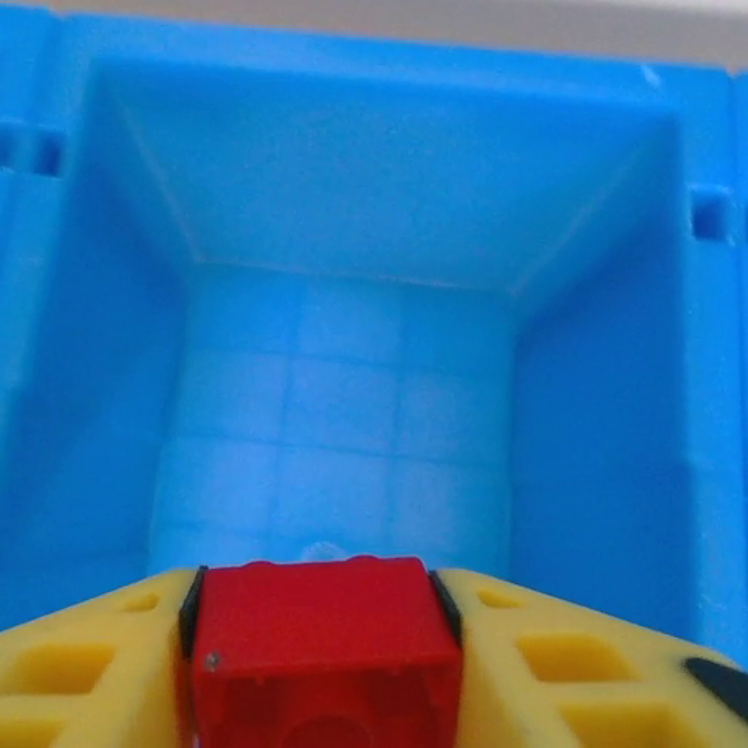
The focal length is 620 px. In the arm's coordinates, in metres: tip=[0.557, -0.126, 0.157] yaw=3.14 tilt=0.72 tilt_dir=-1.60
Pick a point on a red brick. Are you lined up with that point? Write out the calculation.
Red brick: at (324, 669)
Spot straight below the gripper: (319, 601)
Error right in the image ~ 0.000 m
Error up in the image ~ -0.006 m
Image right, in the arm's axes = (cos(yaw), sin(yaw)) = (cos(3.14), sin(3.14)) = (-1.000, 0.002)
Image up, in the arm's axes = (-sin(yaw), cos(yaw)) = (-0.002, -1.000)
Move = error right * image right + error up * image up = 0.000 * (-1.000, 0.002) + (-0.006) * (-0.002, -1.000) = (0.000, 0.006) m
Goal = tip + move = (0.557, -0.126) + (0.000, 0.006) = (0.557, -0.120) m
Length of the move = sqrt(0.000**2 + 0.006**2) = 0.006 m
Lined up (within 0.02 m)? 0.006 < 0.02, so yes
